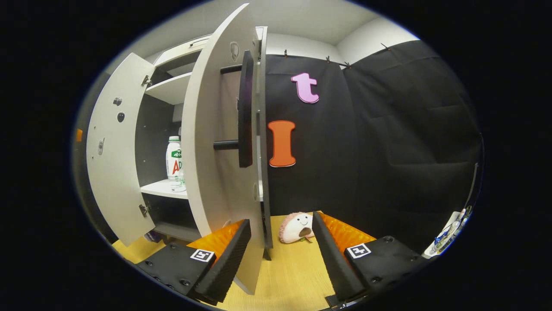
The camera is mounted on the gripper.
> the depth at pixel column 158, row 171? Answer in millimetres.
From the lens, pixel column 158, row 171 is about 470 mm away.
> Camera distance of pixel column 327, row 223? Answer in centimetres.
From the viewpoint of this photo, pixel column 327, row 223 is 11.6 cm away.
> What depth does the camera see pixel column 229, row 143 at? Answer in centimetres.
The camera sees pixel column 229, row 143 at a depth of 13.5 cm.
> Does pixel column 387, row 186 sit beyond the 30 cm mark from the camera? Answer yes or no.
Yes
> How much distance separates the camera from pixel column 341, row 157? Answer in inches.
Pixel column 341, row 157 has a depth from the camera of 33.6 in.
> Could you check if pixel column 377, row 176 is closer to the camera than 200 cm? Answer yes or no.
Yes
